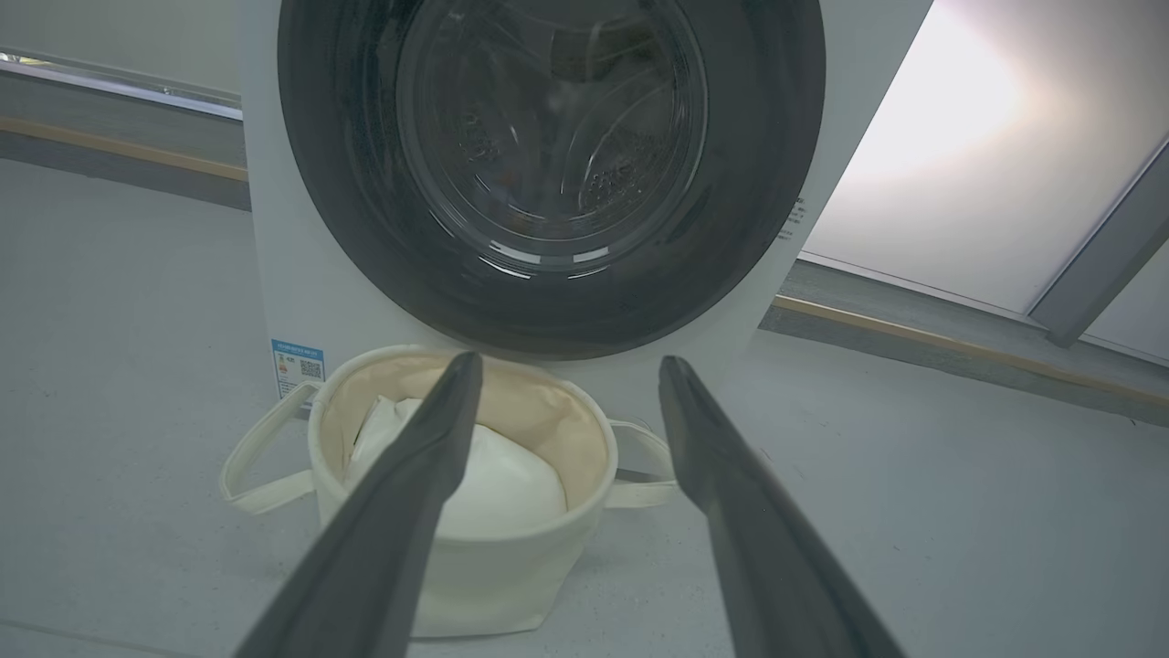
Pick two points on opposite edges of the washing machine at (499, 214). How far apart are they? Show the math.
Physical size ≈ 60.7 cm
Endpoints: (253, 214), (817, 214)
Apparent size = 817 − 253 = 564 px
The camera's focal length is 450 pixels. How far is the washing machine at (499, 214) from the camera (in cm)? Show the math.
Distance = focal length × physical size ÷ apparent size = 450 × 60.7 ÷ 564 = 48.4 cm
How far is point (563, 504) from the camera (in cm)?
53.7
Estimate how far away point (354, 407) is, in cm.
51.4
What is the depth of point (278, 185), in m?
0.46
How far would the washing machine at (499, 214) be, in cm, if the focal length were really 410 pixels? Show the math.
Distance = focal length × physical size ÷ apparent size = 410 × 60.7 ÷ 564 = 44.1 cm
